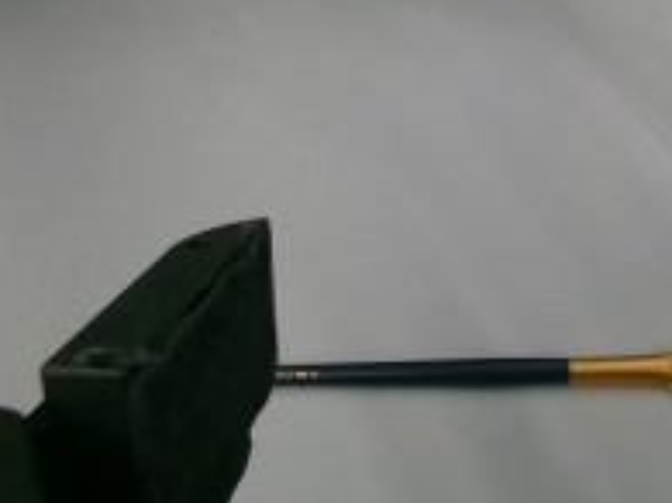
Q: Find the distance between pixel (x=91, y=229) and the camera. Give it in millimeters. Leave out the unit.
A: 269
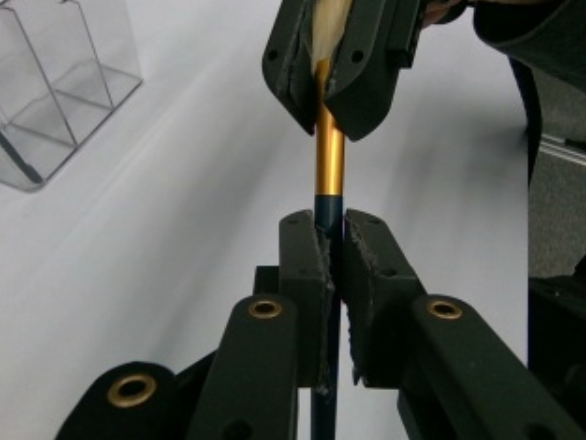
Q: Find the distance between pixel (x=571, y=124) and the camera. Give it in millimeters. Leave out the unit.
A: 1263
